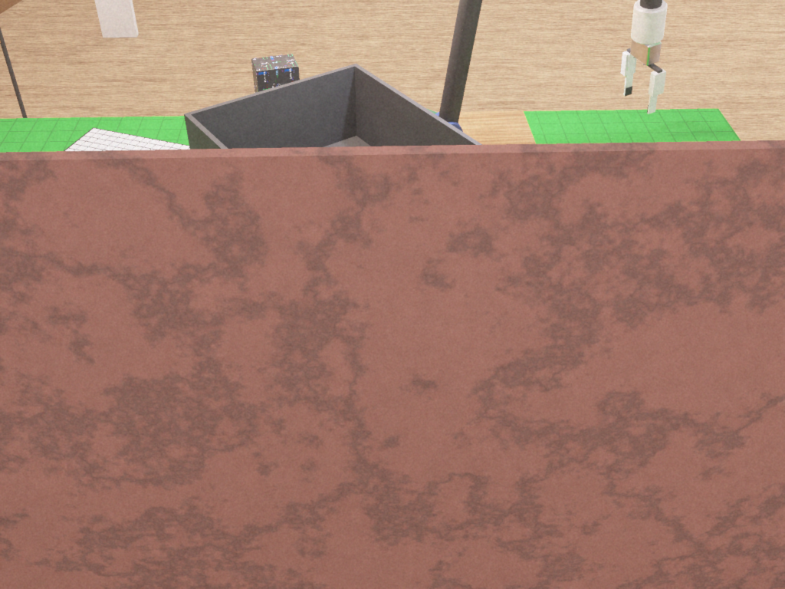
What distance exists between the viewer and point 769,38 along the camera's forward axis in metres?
3.845

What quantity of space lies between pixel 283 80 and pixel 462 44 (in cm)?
41.2

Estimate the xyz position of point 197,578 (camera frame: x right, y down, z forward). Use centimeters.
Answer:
(-36.6, 53.2, 158.9)

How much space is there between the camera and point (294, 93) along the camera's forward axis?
1758 mm

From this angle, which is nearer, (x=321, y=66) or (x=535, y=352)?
(x=535, y=352)

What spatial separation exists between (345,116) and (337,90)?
69mm

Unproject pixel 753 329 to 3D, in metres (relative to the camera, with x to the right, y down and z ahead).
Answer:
(0.525, 0.051, 1.233)

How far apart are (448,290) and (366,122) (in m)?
0.799

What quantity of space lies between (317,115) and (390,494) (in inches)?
32.76

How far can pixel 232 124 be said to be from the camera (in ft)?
5.610

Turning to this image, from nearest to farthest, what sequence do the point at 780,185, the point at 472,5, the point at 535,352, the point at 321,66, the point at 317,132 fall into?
the point at 780,185 → the point at 535,352 → the point at 472,5 → the point at 317,132 → the point at 321,66

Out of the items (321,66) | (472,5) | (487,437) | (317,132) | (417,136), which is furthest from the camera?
(321,66)

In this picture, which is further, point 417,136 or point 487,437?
point 417,136

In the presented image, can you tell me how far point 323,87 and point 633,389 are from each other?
0.920 m

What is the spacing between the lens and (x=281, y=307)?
117.2 cm

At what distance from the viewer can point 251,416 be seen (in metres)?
1.310

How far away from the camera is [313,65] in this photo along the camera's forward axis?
3607 mm

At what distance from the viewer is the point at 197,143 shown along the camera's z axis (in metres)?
1.641

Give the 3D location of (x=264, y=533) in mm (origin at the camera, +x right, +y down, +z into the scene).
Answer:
(-227, 424, 1506)

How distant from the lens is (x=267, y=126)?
1763mm

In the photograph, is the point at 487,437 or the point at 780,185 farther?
the point at 487,437

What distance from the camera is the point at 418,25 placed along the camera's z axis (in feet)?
12.931

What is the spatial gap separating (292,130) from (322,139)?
8.5cm
